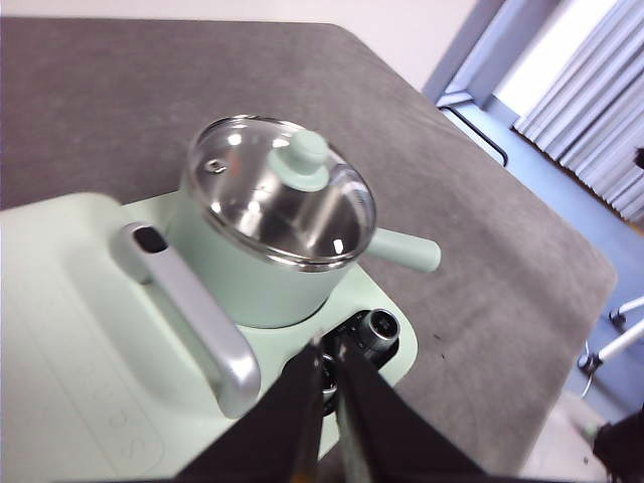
Input: If I crop the image to keep only what lies right of the gripper, will the lid at (267, 180) still be in the crop? Format: JSON
Output: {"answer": "no"}
Input: From the camera's view, which side of the gripper, right or left, is the same side the lid at (267, 180) is on? Format: JSON
Output: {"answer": "left"}
